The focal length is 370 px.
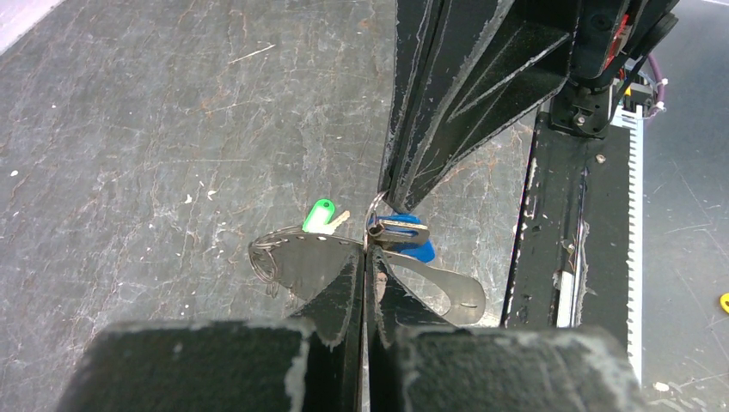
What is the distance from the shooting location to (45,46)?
50.4cm

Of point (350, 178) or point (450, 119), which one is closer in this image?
point (450, 119)

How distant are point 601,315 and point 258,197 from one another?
0.371 metres

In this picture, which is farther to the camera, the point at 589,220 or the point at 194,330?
the point at 589,220

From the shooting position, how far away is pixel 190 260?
1.230 ft

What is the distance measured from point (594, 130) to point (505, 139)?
0.110m

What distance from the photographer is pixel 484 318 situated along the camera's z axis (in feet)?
1.177

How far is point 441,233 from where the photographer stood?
1.301 ft

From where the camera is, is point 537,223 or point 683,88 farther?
point 683,88

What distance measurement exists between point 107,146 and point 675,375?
63.9 centimetres

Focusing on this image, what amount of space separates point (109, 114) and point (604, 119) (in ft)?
2.024

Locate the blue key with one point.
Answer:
(424, 252)

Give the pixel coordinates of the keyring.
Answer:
(372,209)

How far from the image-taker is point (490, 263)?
1.258 ft

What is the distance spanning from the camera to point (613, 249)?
0.391m

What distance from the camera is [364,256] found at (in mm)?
137

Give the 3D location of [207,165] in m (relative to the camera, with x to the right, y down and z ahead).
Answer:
(-0.187, -0.048, 0.426)

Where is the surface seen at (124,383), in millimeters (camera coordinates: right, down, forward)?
(-21, 15, 31)

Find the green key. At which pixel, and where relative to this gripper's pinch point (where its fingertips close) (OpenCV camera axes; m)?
(321, 215), offset (-0.051, -0.009, 0.249)

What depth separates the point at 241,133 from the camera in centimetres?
44.8
